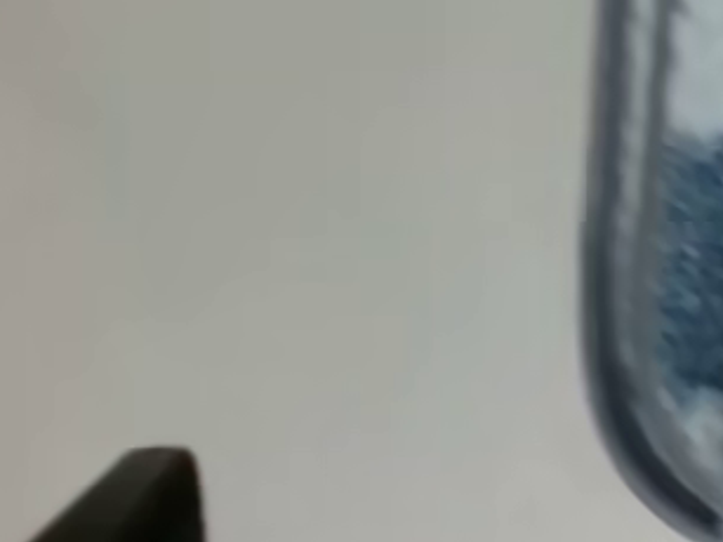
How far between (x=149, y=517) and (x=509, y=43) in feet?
0.533

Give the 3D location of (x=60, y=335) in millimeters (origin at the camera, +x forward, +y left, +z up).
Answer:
(335, 67, -14)

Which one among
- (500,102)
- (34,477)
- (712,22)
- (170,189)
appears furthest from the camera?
(34,477)

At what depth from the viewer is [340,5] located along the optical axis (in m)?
0.277

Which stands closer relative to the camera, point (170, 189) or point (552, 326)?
point (552, 326)

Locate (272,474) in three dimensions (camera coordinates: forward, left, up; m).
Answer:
(0.304, 0.018, -0.042)

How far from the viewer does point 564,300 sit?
25.9 cm

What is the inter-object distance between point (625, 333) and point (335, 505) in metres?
0.085

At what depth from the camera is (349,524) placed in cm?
29.4

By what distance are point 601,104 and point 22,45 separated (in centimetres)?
14.6

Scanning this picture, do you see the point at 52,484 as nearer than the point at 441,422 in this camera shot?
No

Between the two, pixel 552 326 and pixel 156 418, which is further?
pixel 156 418

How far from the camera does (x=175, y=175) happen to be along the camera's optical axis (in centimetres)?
30.8

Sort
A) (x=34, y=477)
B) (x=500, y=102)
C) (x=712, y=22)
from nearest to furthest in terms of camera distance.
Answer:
1. (x=712, y=22)
2. (x=500, y=102)
3. (x=34, y=477)

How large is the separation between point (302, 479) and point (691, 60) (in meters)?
0.125

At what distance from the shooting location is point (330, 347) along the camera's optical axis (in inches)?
11.46

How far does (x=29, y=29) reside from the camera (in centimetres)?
32.7

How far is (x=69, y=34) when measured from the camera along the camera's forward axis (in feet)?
1.049

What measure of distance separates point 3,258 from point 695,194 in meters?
0.179

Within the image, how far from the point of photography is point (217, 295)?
306mm

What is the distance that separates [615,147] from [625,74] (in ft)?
0.041

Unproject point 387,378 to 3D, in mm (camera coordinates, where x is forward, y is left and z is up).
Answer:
(284, -5, -21)

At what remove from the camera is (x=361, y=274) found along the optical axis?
28.4 cm
